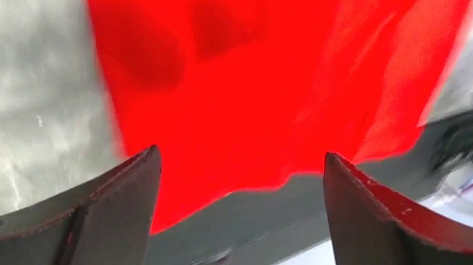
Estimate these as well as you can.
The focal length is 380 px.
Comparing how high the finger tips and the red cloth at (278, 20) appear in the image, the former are lower.
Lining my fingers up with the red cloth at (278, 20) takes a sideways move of 17 mm to the right.
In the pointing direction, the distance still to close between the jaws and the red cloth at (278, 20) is 98 mm.
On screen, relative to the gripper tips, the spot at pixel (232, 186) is lower.
